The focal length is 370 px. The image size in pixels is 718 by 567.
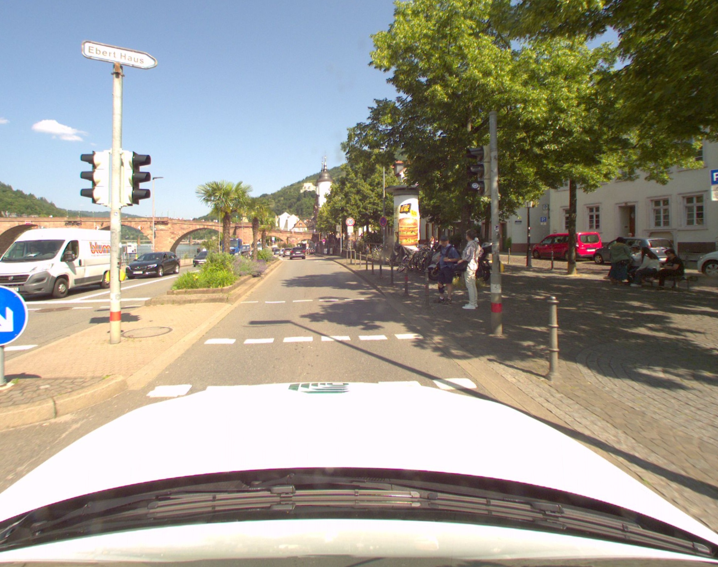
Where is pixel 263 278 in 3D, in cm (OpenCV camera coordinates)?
(-439, -20, 1632)

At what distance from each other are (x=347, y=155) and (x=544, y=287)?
6.90 m

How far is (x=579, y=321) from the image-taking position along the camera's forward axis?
23.9ft

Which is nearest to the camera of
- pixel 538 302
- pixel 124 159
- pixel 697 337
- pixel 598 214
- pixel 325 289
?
pixel 124 159

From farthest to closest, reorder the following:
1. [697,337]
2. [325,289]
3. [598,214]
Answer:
[598,214], [325,289], [697,337]

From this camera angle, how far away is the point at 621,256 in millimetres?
12687

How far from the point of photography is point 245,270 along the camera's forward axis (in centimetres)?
1569

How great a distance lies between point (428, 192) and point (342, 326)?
6.97 metres

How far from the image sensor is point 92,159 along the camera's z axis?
5.16 meters

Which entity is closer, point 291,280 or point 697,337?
point 697,337

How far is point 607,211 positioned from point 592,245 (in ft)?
19.6

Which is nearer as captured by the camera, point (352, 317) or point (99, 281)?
point (352, 317)

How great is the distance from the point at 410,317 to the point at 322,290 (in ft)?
15.9

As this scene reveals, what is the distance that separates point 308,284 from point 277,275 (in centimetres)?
491

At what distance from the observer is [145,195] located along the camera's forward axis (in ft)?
18.1

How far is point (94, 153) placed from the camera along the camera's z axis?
5313mm

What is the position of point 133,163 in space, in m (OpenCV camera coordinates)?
(-3.67, -1.91, 5.41)

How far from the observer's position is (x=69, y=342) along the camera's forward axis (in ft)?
18.9

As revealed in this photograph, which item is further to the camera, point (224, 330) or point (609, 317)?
point (609, 317)

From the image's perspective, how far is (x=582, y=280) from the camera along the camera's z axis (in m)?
13.7

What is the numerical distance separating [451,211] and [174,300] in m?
20.9

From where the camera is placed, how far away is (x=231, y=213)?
15.1 meters

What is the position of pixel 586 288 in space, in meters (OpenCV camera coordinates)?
(6.28, 0.09, 11.42)
